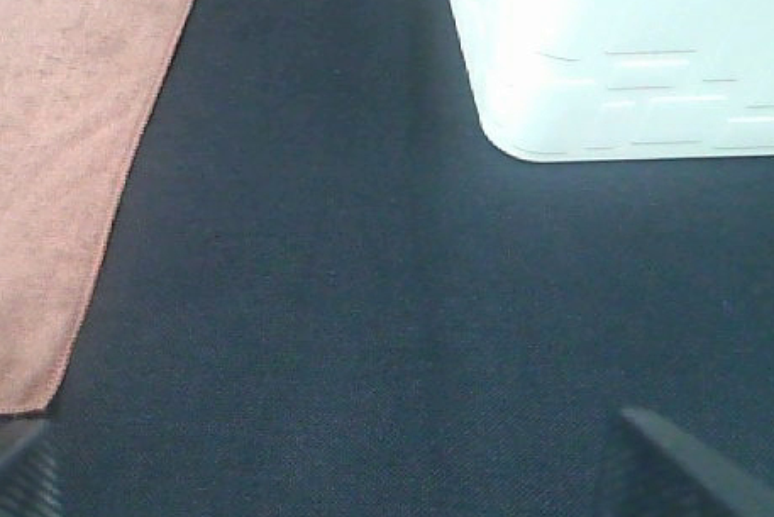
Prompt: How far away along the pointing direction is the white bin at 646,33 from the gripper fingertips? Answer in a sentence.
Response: To be level with the white bin at 646,33, the gripper must still advance 29 centimetres.

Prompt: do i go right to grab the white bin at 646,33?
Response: yes

